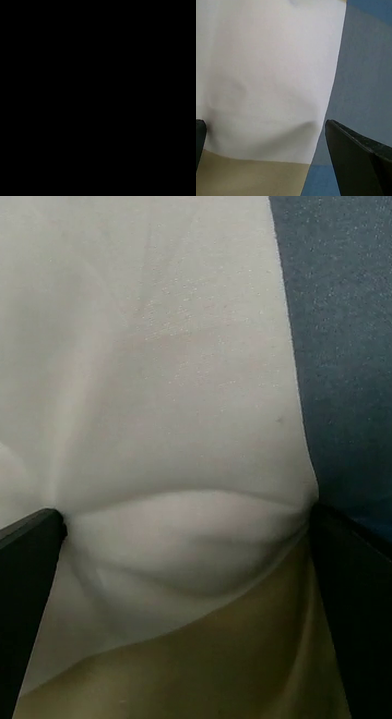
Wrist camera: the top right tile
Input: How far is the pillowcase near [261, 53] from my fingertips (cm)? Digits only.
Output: 5.2
